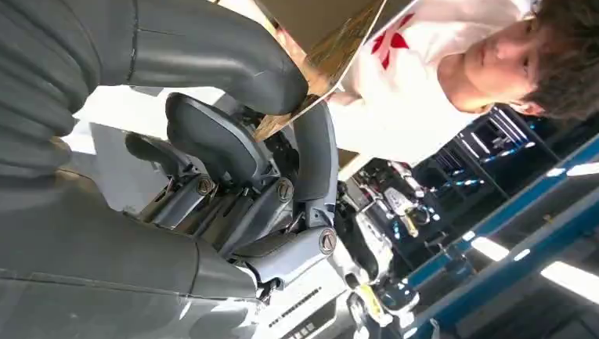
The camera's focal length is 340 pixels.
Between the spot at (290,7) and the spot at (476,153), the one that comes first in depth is the spot at (290,7).
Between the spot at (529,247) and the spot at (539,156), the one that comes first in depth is the spot at (529,247).
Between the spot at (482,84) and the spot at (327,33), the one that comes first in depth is the spot at (327,33).
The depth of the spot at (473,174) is 18ft.
